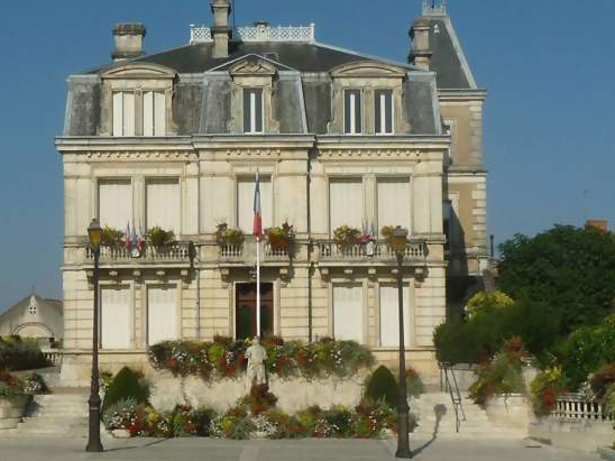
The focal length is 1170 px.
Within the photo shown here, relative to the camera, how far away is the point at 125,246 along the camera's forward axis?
40.1 metres

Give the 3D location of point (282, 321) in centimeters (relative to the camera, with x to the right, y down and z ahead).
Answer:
(-87, 313, 4036)

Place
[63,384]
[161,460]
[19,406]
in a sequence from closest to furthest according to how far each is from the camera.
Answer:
[161,460], [19,406], [63,384]

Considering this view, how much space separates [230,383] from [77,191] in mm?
9869

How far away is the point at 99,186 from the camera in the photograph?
41101mm

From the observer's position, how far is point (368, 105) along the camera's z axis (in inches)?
1625

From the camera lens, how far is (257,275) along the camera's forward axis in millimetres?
38061

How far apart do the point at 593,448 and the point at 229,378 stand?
11.1 meters

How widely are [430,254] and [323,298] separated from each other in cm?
403

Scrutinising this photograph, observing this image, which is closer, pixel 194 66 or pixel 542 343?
pixel 542 343

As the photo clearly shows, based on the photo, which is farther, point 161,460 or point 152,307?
point 152,307

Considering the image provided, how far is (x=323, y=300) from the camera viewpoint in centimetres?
4060

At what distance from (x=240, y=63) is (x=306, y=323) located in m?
9.39

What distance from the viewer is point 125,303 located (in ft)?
133

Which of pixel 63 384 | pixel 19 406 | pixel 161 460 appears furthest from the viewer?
pixel 63 384

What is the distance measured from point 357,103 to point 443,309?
25.7ft

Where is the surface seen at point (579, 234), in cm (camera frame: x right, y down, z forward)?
(1038, 17, 4481)

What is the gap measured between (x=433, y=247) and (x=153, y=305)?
9986mm

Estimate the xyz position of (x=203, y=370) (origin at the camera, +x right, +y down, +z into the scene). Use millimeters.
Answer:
(-3139, 4242, 35346)

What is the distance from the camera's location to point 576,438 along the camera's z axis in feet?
100

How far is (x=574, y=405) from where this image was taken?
31.2 m

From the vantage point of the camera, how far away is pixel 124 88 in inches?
1621
